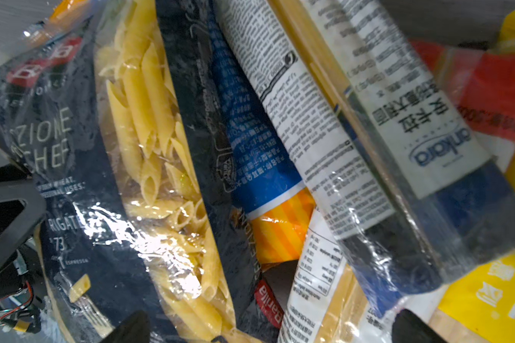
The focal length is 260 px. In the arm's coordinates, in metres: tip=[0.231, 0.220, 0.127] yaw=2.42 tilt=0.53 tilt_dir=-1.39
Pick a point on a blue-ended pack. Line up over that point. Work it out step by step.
Blue-ended pack: at (439, 198)
Going straight down, the gripper lands at: (323, 238)
Gap right in the picture ≈ 0.058 m
Gap up in the picture ≈ 0.037 m
Picture right, in the arm's axes = (cos(yaw), sin(yaw)) = (cos(2.42), sin(2.42)) = (-0.751, 0.661)
Picture up, in the arm's axes = (-sin(yaw), cos(yaw)) = (-0.661, -0.751)
Move = gap right × picture right + gap up × picture up = 0.058 × (-0.751, 0.661) + 0.037 × (-0.661, -0.751) = (-0.068, 0.011) m
Goal = tip + move = (0.231, 0.220) + (-0.068, 0.011) = (0.163, 0.231) m
Length of the move = √((-0.068)² + 0.011²) = 0.069 m
Lined up already (within 0.02 m)? 0.069 ≥ 0.02, so no
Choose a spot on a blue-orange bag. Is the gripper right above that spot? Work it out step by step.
Blue-orange bag: at (263, 166)
Going straight down, the gripper lands at: (323, 238)
Gap right in the picture ≈ -0.037 m
Gap up in the picture ≈ 0.045 m
Picture right, in the arm's axes = (cos(yaw), sin(yaw)) = (cos(2.42), sin(2.42)) = (-0.751, 0.661)
Picture up, in the arm's axes = (-sin(yaw), cos(yaw)) = (-0.661, -0.751)
Move = gap right × picture right + gap up × picture up = -0.037 × (-0.751, 0.661) + 0.045 × (-0.661, -0.751) = (-0.002, -0.058) m
Goal = tip + move = (0.231, 0.220) + (-0.002, -0.058) = (0.229, 0.162) m
Length of the move = √((-0.002)² + (-0.058)²) = 0.058 m
Lined up (within 0.02 m)? 0.058 ≥ 0.02, so no
